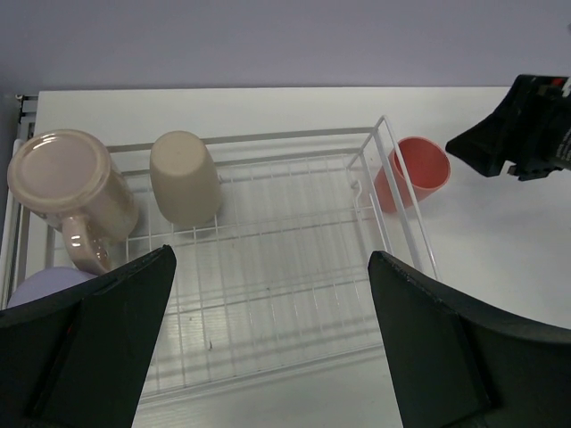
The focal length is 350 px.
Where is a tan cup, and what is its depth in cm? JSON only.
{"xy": [64, 176], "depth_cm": 30.2}
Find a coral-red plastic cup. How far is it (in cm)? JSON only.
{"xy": [426, 162], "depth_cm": 47.3}
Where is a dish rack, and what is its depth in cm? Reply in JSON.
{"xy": [270, 300], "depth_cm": 45.2}
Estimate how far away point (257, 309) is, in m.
0.445
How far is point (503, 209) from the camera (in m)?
0.561
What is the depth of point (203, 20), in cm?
44.8
